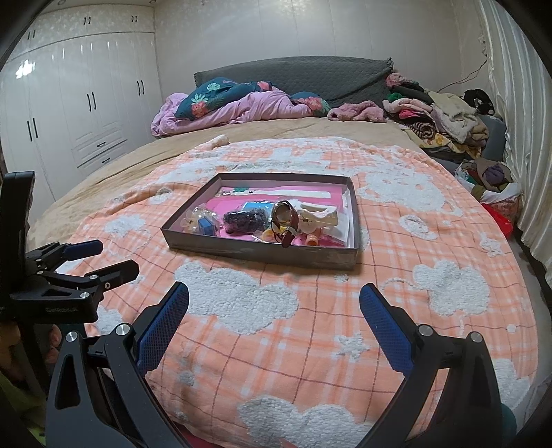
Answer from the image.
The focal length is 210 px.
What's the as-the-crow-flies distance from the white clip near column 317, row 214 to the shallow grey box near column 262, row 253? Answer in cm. 9.5 cm.
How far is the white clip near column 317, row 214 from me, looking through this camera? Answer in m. 0.293 m.
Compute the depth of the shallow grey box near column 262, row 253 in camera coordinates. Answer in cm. 28.0 cm.
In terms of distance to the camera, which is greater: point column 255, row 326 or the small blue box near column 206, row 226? The small blue box near column 206, row 226.
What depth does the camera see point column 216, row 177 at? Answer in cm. 47.4 cm.
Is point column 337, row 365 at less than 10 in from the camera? Yes.
